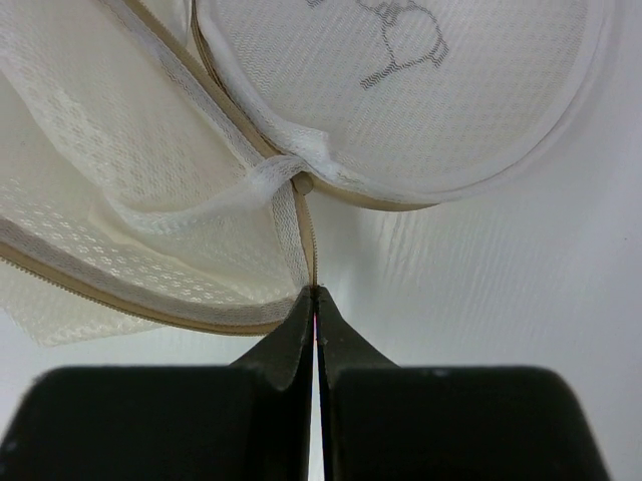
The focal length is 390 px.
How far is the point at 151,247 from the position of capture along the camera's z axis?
158mm

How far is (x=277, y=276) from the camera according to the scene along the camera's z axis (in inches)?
6.44

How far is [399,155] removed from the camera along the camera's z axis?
0.174m

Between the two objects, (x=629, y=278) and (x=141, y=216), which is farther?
(x=629, y=278)

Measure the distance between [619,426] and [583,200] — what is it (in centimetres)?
12.0

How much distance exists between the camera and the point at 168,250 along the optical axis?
158mm

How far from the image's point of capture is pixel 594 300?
0.184 meters

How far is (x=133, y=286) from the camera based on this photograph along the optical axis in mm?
154

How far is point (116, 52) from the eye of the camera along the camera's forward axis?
15.7cm

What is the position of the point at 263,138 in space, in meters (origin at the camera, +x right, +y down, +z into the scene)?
(-0.024, -0.044, 0.169)

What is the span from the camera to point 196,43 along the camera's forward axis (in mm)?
165

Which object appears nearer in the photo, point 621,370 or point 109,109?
point 109,109

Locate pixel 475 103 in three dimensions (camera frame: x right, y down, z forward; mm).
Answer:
(68, -60, 169)

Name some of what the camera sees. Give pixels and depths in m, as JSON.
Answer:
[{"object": "small bra drawing", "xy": [379, 76], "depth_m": 0.168}]

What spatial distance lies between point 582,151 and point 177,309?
185 mm

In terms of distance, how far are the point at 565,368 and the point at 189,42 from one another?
0.765 ft
